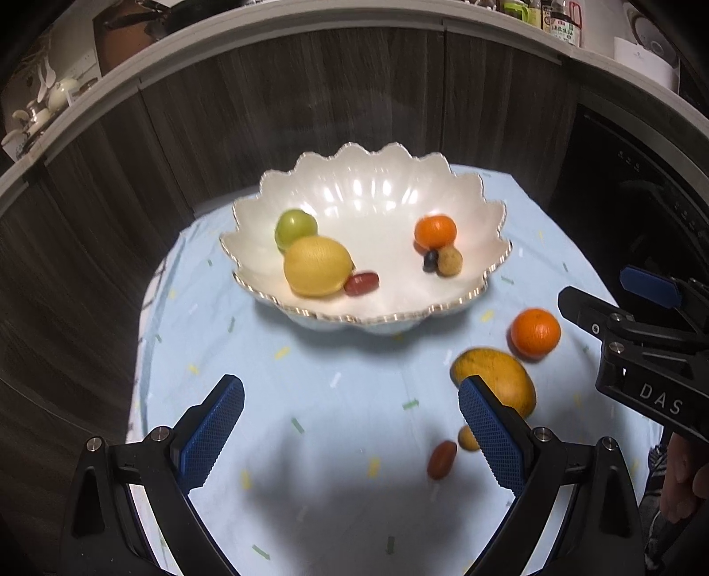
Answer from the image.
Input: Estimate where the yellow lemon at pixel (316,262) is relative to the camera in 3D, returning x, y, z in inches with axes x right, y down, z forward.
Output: (-1.2, -1.3, 9.0)
